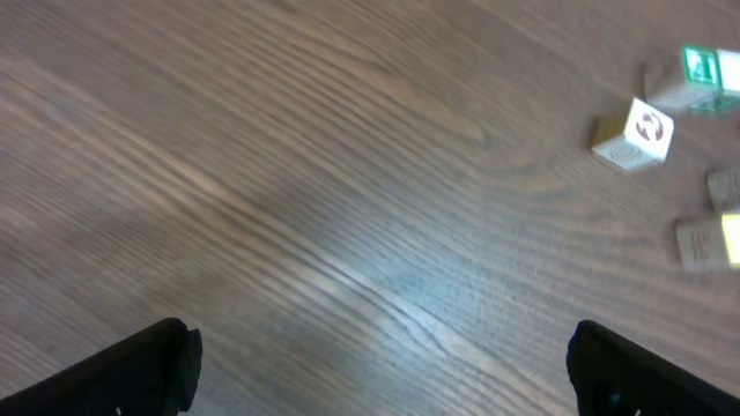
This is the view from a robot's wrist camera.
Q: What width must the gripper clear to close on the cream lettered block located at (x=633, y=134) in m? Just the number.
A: 0.045
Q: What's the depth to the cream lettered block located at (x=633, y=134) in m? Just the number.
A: 0.234
